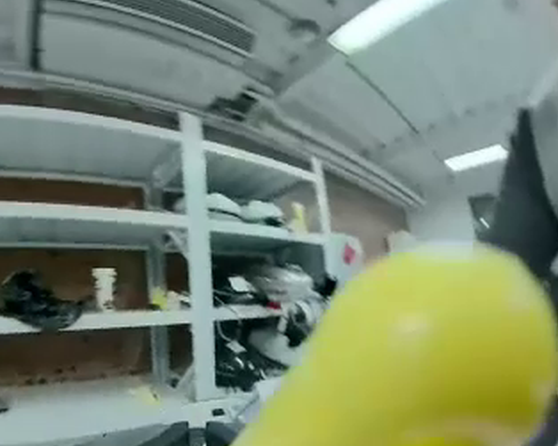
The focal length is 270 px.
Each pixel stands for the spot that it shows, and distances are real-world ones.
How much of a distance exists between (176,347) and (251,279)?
0.693 metres

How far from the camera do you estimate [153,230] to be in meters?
1.232

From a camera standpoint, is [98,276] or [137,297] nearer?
[98,276]

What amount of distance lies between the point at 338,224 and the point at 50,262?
304.4 centimetres

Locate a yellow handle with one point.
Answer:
(384, 398)

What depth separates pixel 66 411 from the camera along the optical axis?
2.262 feet

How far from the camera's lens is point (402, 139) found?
3.613 meters

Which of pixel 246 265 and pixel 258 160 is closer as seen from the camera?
pixel 258 160

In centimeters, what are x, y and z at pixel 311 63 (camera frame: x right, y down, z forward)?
(30.3, -124.5, 211.5)

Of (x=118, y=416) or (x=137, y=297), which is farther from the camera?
(x=137, y=297)

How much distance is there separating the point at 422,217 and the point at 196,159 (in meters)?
4.893

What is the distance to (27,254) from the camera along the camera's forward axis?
1.057 meters

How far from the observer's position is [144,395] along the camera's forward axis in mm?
935

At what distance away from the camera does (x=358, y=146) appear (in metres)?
3.788

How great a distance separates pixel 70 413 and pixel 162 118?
2.091 meters

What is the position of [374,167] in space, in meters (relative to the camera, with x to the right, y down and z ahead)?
(1.150, -0.676, 3.423)

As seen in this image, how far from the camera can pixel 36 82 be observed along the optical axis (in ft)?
4.126

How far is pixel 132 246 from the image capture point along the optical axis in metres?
1.500
